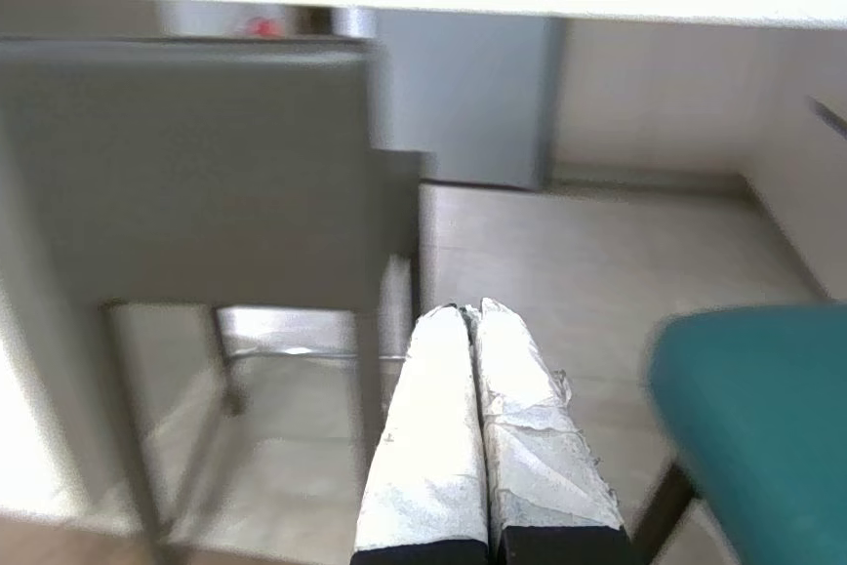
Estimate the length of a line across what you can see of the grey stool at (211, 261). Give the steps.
Physical size ≈ 47.5 cm
Endpoints: (69, 315), (417, 184)
Apparent size = √((417 − 69)² + (315 − 184)²) = 372 px
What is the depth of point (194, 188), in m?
0.607
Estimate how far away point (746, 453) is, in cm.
40.7
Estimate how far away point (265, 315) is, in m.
1.699
